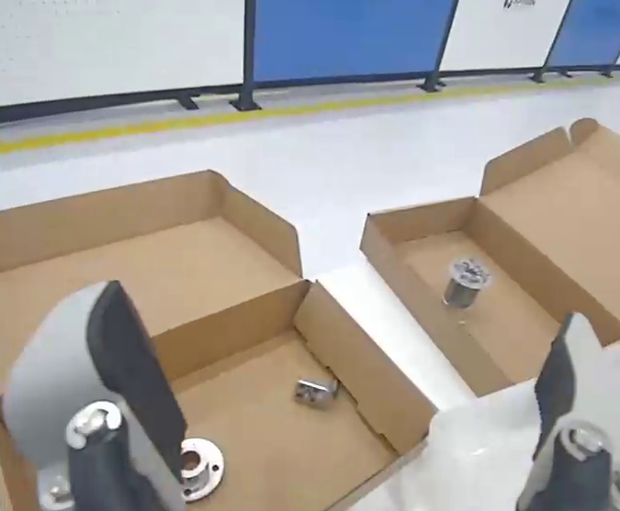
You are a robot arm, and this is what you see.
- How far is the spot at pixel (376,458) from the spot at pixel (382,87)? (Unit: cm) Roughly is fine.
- 268cm
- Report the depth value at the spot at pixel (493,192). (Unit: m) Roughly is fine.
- 0.70m
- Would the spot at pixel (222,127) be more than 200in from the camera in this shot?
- No
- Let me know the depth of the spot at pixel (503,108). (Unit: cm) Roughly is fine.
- 283cm
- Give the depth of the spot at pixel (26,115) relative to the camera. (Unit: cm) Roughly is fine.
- 176cm
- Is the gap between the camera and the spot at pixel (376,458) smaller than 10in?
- No
